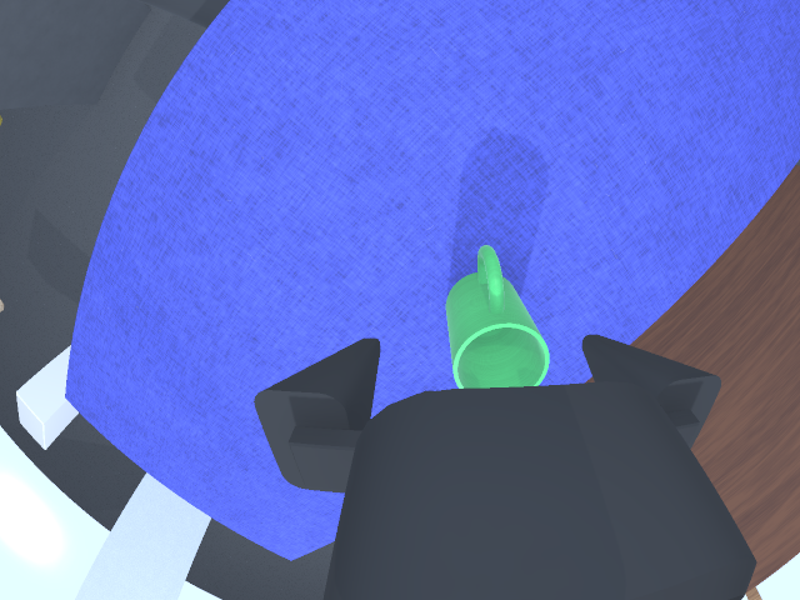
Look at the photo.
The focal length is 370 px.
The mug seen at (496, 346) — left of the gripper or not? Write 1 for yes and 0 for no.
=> 0
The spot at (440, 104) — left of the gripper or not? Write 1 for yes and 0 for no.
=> 1
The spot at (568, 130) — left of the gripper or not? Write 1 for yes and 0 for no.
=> 0
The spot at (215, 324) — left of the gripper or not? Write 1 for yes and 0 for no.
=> 1
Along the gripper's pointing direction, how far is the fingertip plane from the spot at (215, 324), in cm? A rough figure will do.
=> Approx. 19 cm.
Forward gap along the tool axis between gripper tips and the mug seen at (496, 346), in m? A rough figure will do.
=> About 0.17 m along the axis.
